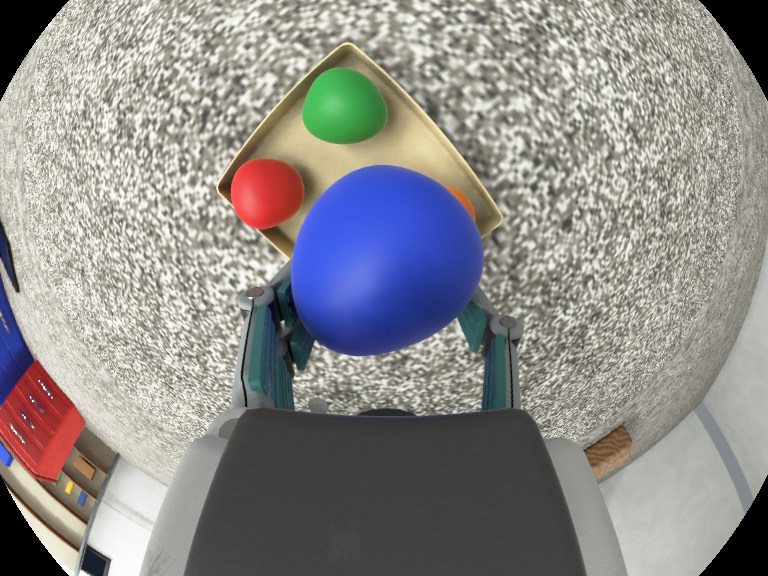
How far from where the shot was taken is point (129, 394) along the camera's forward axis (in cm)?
57.6

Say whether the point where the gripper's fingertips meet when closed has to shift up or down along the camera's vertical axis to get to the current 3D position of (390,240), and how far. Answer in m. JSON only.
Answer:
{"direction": "up", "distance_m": 0.018}

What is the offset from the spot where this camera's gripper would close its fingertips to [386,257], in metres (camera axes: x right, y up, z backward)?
(0.000, 0.013, 0.066)

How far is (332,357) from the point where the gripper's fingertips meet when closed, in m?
0.313

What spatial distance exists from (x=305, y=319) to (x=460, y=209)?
64 millimetres

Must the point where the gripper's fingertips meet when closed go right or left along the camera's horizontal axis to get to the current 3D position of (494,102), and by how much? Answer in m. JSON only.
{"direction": "right", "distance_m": 0.127}

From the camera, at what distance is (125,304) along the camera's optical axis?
1.196 feet

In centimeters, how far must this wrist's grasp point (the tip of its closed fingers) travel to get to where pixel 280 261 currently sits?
24.1

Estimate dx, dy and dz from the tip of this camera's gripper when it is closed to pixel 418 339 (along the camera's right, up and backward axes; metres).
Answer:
(0.012, -0.014, 0.041)

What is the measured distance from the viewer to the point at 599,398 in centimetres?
54.8

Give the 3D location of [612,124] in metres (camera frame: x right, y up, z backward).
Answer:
(0.332, 0.237, -0.212)

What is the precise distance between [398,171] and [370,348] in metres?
0.060

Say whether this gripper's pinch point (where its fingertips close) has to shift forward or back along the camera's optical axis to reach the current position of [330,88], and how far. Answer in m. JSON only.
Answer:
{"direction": "forward", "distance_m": 0.030}

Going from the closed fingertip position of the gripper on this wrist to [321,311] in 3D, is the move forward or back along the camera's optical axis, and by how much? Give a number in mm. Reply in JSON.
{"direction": "back", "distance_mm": 57}

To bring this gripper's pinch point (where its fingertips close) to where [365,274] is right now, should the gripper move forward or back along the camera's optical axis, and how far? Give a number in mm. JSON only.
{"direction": "back", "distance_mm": 65}

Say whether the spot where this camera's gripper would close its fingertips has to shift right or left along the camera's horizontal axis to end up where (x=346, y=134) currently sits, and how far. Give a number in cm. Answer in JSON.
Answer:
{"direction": "left", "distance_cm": 3.4}

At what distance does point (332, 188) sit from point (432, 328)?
0.061 metres

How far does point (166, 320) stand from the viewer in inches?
15.02

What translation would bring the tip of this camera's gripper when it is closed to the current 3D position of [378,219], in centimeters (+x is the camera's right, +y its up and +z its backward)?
(-0.2, 2.4, 6.5)

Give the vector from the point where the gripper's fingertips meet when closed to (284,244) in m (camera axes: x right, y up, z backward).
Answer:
(-0.122, 0.058, -0.161)
